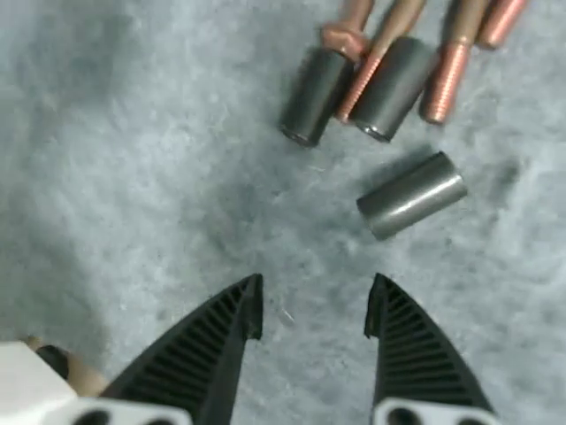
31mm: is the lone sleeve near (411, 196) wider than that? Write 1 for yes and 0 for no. 0
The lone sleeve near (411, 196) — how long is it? around 34mm
